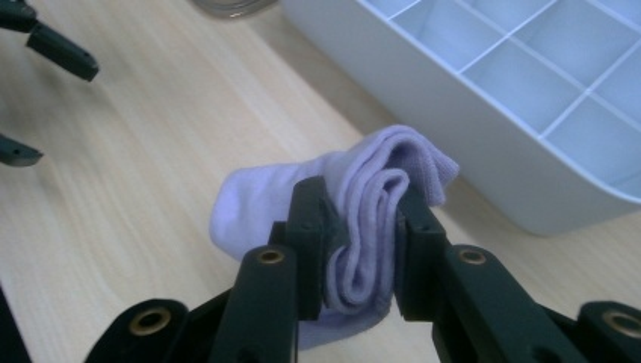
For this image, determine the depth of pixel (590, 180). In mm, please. Around 152 mm.
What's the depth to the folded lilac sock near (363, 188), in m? Approximately 0.083 m.
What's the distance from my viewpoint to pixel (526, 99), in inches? Depth: 9.3 in.
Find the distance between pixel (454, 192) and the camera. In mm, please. I'd estimate 233 mm.
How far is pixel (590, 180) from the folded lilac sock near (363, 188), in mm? That's roughly 135 mm.
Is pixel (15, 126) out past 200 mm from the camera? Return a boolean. true
